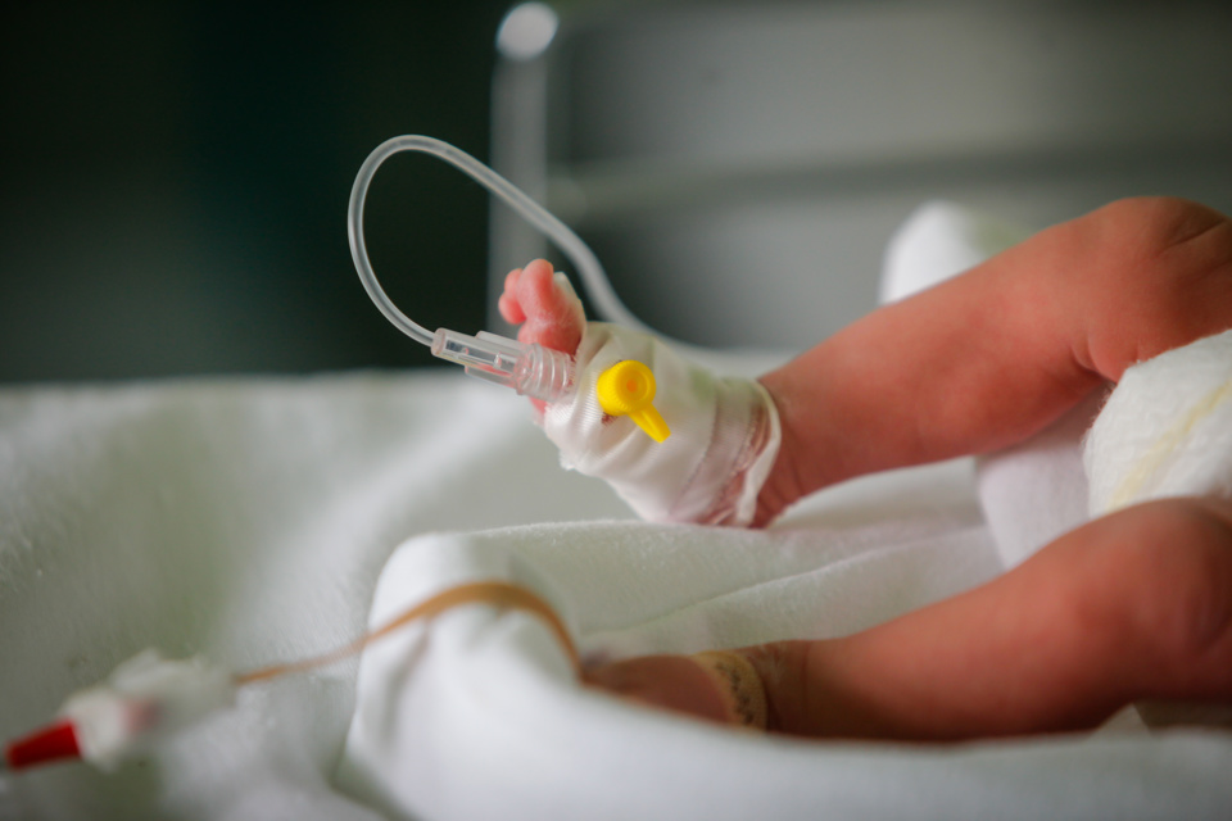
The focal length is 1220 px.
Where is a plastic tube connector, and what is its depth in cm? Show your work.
Pixel: (510, 363)
Endpoints: (433, 339), (573, 382)
Span in pixels = √((573 - 433)² + (382 - 339)²) = 146 px
True span ≈ 3.0 cm
Depth = focal length · true span / span in pixels = 1220 · 3.0 / 146 = 25.1 cm
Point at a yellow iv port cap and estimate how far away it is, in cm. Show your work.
Pixel: (632, 397)
Endpoints: (610, 367), (664, 439)
Span in pixels = √((664 - 610)² + (439 - 367)²) = 90 px
True span ≈ 1.8 cm
Depth = focal length · true span / span in pixels = 1220 · 1.8 / 90 = 24.4 cm
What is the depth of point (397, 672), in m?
0.206
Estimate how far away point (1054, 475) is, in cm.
28.9
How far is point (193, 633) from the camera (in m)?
0.275
